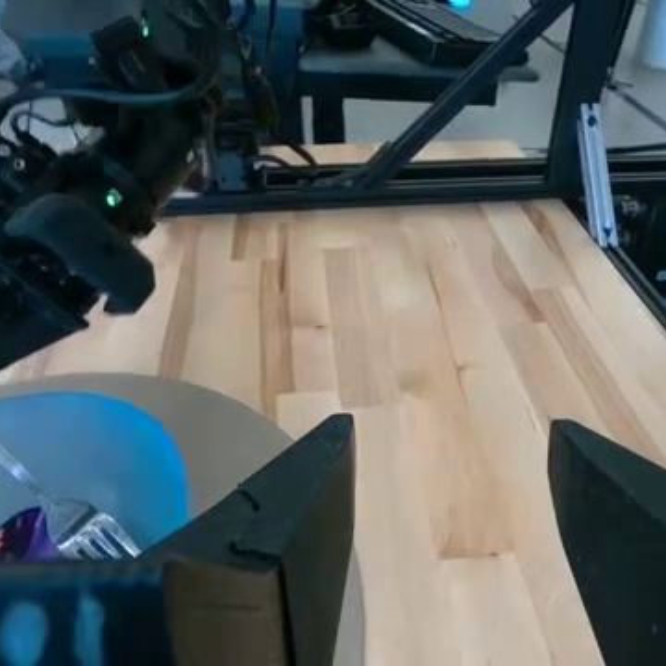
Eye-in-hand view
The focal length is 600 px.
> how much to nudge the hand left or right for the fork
17.0cm to the left.
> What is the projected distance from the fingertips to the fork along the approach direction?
15.1cm.
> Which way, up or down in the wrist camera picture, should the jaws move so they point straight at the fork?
Down.
